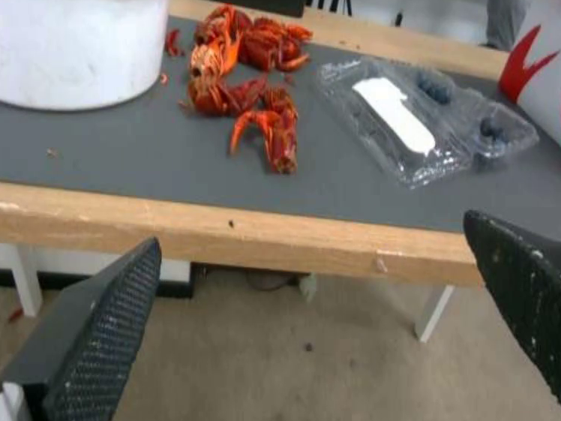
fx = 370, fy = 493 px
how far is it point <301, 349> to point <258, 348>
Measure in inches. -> 5.6 in.
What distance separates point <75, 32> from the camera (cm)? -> 29.1 cm.
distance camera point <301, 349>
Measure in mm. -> 1178 mm.
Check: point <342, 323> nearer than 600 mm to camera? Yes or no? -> No.
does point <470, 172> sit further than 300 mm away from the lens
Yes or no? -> Yes.
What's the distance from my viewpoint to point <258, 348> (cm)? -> 115.0 cm.
